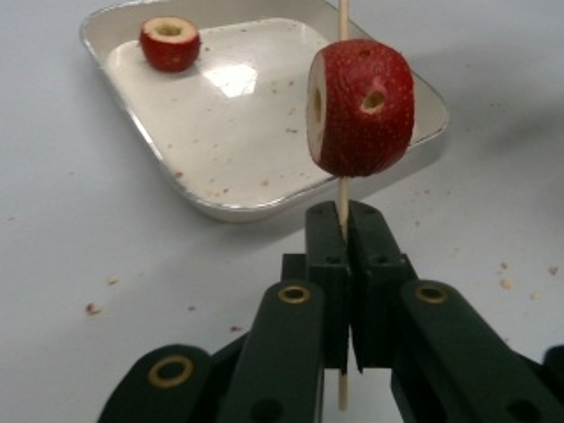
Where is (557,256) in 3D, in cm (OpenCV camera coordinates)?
(12.9, 2.1, 17.2)

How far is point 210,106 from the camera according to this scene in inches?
7.52

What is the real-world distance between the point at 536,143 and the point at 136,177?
8.90 inches

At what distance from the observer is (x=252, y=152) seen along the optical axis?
6.97 inches

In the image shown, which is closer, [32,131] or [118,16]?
[32,131]

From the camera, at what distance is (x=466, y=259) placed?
0.535ft

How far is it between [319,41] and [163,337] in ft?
0.670

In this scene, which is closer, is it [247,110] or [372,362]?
[372,362]

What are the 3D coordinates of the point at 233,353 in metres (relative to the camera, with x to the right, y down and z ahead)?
(-0.008, 0.025, 0.067)

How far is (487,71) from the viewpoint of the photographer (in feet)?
0.882

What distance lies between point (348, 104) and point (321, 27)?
0.206 meters

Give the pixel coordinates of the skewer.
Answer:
(344, 187)

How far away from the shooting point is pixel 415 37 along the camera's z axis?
0.281 m

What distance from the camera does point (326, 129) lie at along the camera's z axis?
0.251ft

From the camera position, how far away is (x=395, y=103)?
71 millimetres

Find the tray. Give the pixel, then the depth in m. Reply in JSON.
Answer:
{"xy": [217, 207], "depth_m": 0.136}

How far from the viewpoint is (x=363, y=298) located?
0.074 metres

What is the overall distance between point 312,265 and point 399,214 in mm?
109

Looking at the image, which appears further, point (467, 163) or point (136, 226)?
point (467, 163)
